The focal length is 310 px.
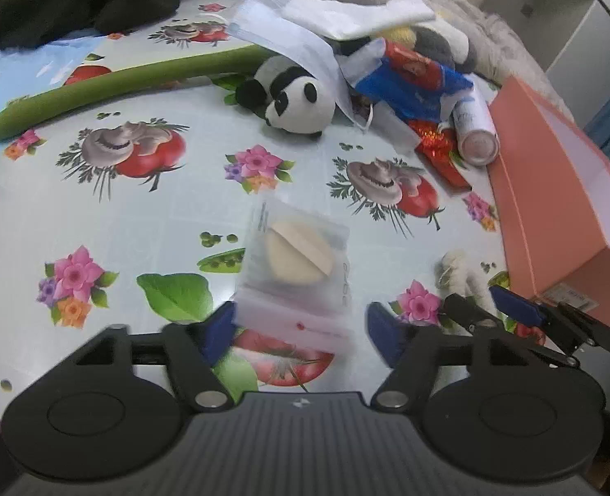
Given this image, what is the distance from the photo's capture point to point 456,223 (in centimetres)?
28.5

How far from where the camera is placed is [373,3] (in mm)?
476

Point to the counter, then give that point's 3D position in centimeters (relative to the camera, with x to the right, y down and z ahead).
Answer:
(148, 225), at (-11.1, -1.5, 19.8)

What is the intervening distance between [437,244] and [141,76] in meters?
0.338

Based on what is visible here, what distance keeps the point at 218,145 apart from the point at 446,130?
1.028 ft

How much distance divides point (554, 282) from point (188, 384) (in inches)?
11.24

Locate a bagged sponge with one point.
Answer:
[298,254]

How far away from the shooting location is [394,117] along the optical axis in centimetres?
30.8

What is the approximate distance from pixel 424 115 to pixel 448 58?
0.338ft

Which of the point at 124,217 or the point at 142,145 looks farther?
the point at 142,145

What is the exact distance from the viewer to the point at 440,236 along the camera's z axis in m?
0.268

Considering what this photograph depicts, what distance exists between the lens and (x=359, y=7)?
31.2 centimetres

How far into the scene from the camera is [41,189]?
0.180 meters

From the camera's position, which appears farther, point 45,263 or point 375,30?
point 375,30

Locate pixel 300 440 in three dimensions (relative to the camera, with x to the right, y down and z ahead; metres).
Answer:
(-0.001, 0.035, 0.049)

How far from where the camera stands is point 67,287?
0.518 ft

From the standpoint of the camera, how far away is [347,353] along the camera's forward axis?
19.3 cm

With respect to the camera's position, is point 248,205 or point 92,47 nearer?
point 248,205

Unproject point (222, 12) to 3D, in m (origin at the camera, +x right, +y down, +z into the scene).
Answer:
(-0.142, -0.403, 0.399)
